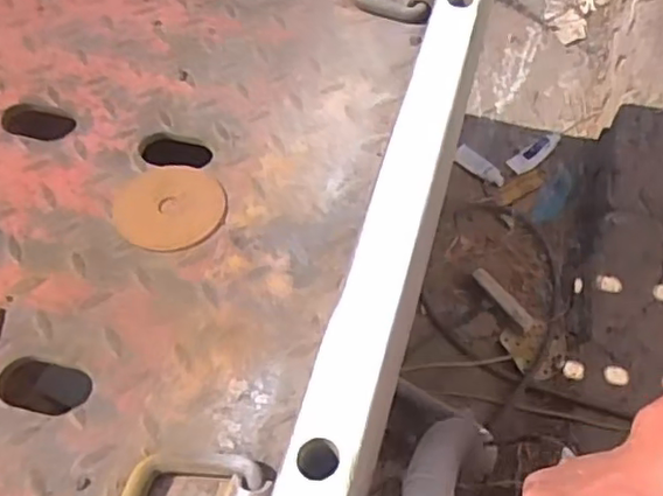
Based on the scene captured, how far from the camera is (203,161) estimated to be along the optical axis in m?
0.57

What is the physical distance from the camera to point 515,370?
4.757 feet

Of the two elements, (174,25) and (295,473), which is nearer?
(295,473)

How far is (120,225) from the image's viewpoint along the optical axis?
53.0cm

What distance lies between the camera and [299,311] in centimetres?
48.6

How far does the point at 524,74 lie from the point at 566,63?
124mm

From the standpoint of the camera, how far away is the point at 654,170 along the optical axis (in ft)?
4.92

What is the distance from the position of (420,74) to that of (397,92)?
0.05 meters

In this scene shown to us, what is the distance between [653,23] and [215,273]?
4.767 ft

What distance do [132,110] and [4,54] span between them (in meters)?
0.13

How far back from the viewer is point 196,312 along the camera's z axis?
485 millimetres

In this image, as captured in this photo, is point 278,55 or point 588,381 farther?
point 588,381

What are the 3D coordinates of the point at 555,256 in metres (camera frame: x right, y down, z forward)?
(0.508, 0.019, 1.589)

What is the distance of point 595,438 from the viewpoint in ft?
4.46

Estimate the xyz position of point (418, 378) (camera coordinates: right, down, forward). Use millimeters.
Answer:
(178, 263, 1435)

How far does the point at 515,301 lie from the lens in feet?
5.05

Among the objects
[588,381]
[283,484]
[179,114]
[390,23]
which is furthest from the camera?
[588,381]

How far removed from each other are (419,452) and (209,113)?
31.0 cm

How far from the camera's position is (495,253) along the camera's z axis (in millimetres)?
1610

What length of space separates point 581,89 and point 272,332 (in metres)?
1.59

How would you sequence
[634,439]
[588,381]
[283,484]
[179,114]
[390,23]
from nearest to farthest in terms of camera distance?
[283,484]
[634,439]
[179,114]
[390,23]
[588,381]

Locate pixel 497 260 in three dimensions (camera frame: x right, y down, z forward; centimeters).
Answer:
(37.8, 2.9, 159.8)

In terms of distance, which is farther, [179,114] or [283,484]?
[179,114]
